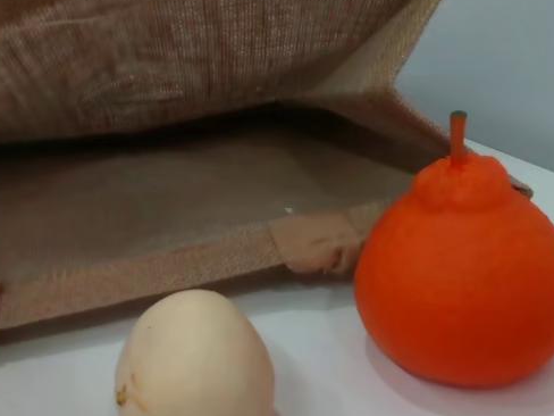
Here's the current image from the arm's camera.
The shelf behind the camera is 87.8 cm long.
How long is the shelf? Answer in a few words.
87.8 cm
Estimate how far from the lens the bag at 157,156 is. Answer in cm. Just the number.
44.1
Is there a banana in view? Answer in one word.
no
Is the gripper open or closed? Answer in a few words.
can't tell, no gripper is visible
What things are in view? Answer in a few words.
brown cloth bag, orange-red fruit with a stem, pale round object
